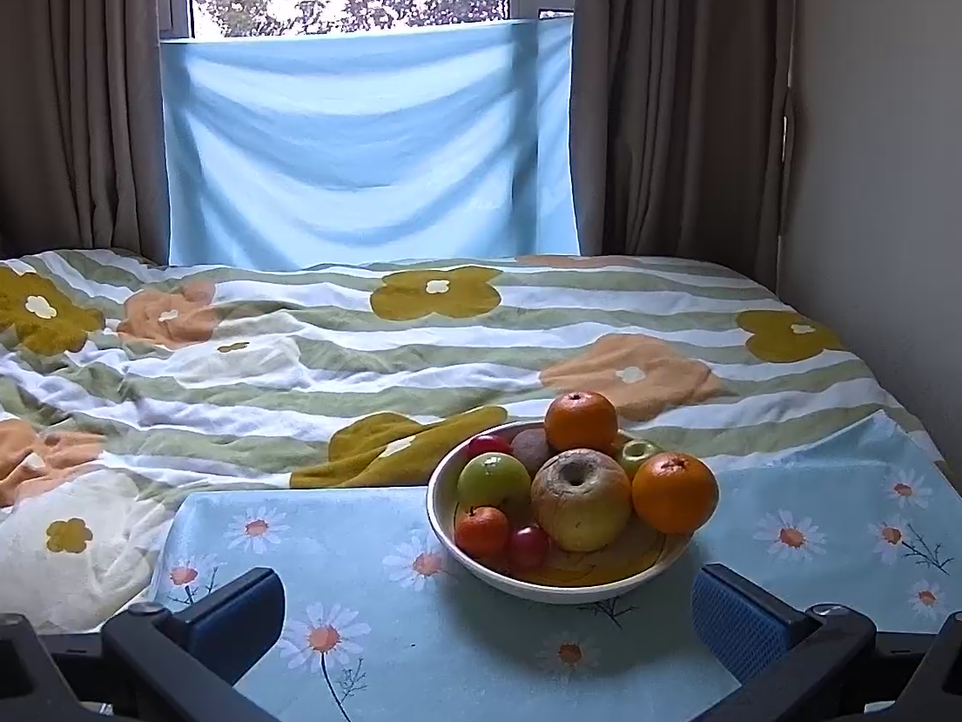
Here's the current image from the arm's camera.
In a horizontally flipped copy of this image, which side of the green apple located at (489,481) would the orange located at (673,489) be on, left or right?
left

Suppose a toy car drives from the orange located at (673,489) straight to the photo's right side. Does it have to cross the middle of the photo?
no

